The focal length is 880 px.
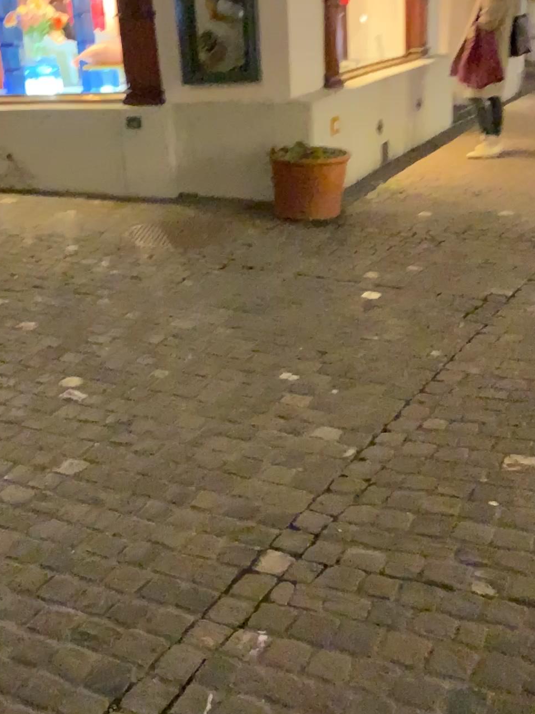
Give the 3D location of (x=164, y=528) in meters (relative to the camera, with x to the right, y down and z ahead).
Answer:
(-0.28, 0.47, 2.41)

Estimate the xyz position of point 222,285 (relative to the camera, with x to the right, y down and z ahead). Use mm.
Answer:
(-218, -347, 4321)

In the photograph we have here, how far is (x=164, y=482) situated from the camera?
2.64 meters

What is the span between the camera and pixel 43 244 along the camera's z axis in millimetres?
4940

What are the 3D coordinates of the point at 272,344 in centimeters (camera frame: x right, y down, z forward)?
(2, -5, 365)

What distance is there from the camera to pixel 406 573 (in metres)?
2.19

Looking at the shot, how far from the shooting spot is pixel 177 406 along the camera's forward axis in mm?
3113

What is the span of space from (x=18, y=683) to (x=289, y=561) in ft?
2.38

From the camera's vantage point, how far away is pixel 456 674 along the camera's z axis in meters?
1.84

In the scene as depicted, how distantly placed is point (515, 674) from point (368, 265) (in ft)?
9.79

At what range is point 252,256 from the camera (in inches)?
186

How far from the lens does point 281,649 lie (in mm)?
1948

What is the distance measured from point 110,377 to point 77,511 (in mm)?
923

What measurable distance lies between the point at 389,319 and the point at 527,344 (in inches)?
24.0

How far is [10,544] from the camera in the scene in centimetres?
233

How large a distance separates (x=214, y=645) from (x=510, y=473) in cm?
108

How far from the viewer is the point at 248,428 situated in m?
2.97

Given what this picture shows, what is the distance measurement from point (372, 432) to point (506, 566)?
81 cm
